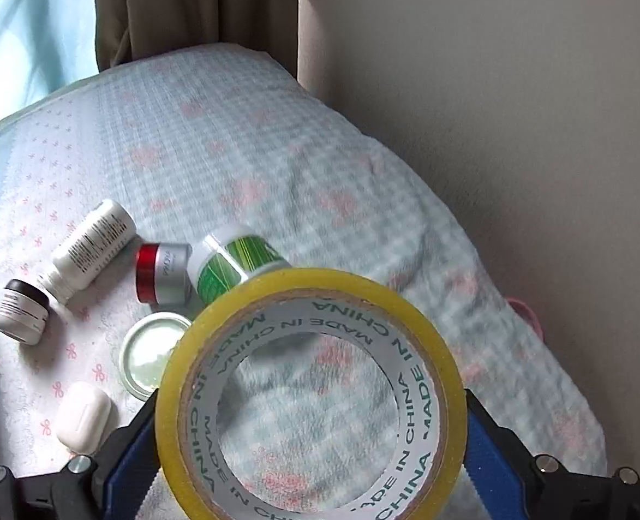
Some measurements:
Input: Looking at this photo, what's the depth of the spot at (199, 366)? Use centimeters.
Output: 8.8 centimeters
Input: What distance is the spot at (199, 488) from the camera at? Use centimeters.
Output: 7.3 centimeters
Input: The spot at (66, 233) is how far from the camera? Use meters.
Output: 0.297 meters
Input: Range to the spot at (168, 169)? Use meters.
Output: 0.358 meters
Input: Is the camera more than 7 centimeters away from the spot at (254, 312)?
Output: yep
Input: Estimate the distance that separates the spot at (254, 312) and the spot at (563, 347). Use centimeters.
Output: 48.3 centimeters
